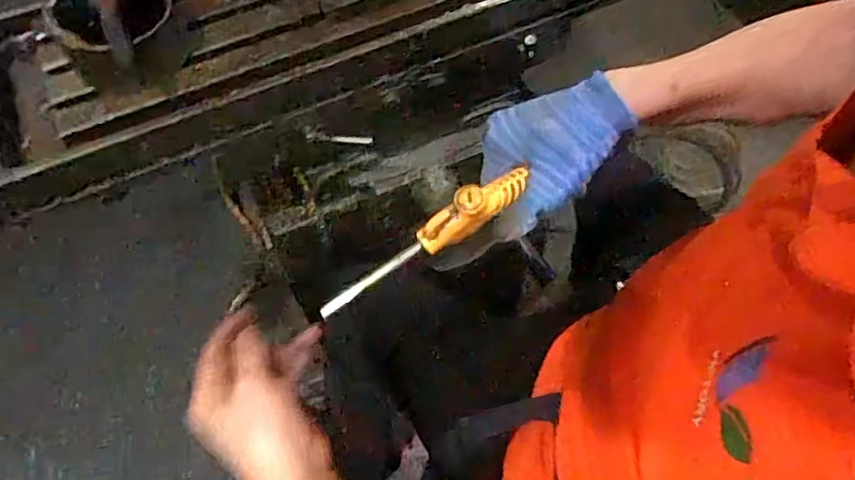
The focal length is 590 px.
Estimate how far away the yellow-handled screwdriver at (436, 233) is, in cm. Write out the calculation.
Edges: (324, 319), (524, 166)
True span parallel to the image plane ≈ 16.3 cm
Span in pixels = √((524 - 324)² + (319 - 166)²) = 252 px
Distance = focal length · true span / span in pixels = 590 · 16.3 / 252 = 38.2 cm
